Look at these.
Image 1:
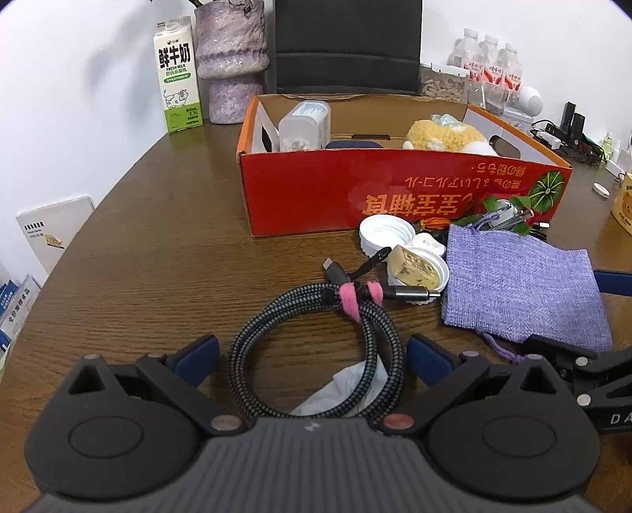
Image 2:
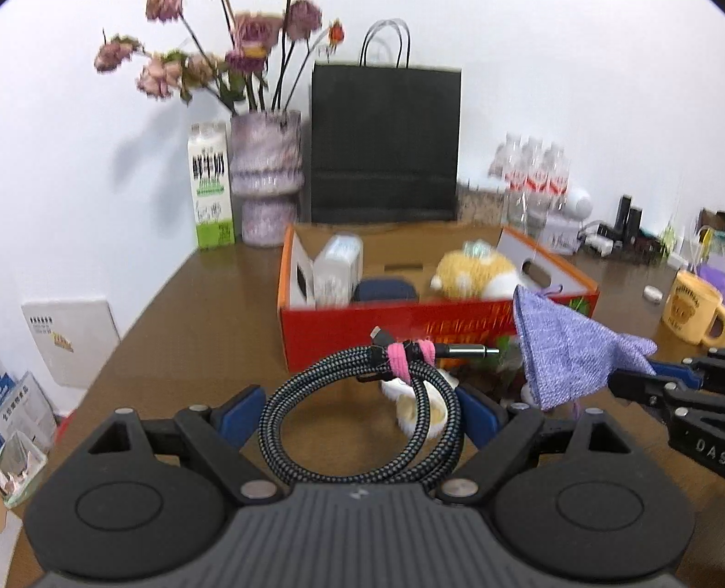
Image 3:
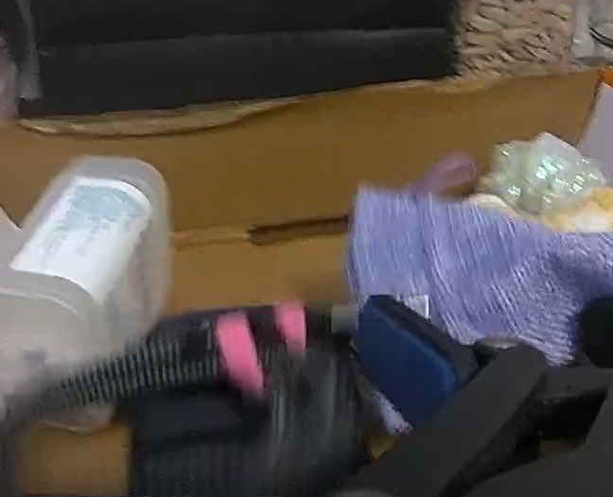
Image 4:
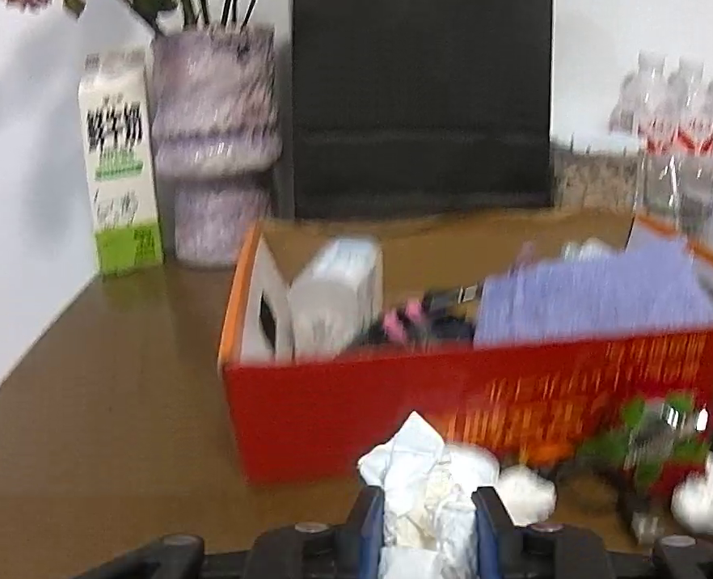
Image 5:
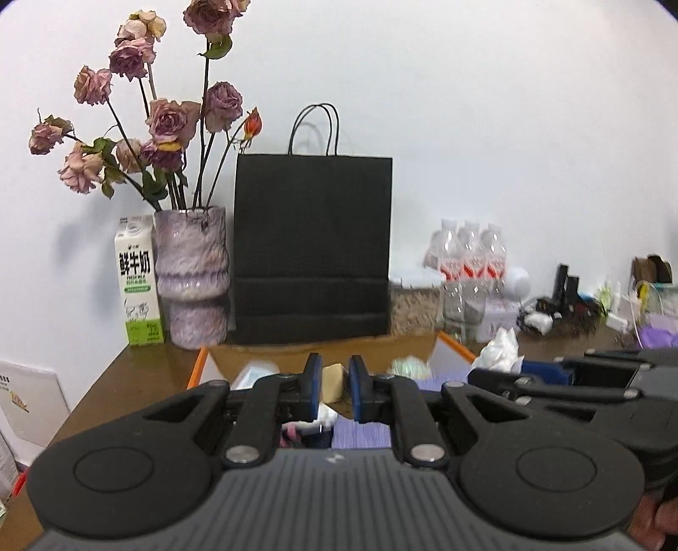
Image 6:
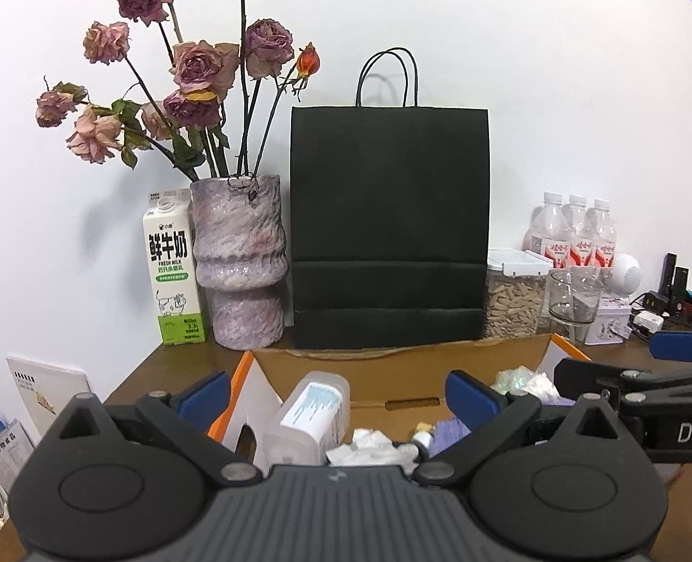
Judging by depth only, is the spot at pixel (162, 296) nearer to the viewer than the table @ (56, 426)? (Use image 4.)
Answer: nope
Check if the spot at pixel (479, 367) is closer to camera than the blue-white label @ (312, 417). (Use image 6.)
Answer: nope
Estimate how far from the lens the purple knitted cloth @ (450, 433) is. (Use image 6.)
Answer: about 0.228 m
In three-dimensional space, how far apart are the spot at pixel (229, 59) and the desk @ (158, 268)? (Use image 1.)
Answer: about 0.389 m
